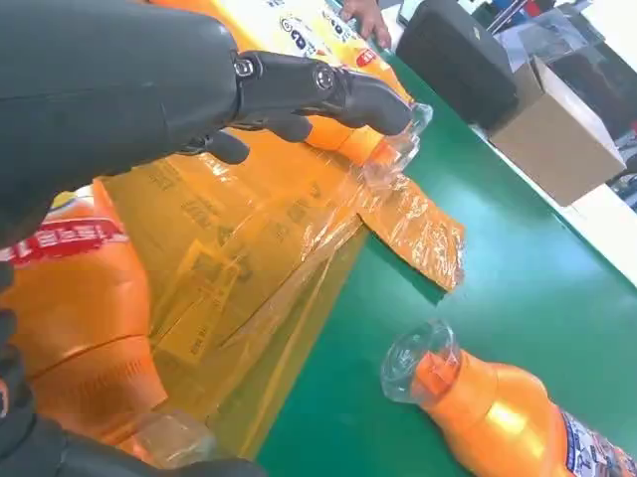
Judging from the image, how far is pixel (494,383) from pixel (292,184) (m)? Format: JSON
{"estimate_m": 0.212}
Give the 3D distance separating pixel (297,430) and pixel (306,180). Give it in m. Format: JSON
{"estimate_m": 0.207}
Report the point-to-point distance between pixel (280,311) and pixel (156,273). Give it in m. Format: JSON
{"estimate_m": 0.083}
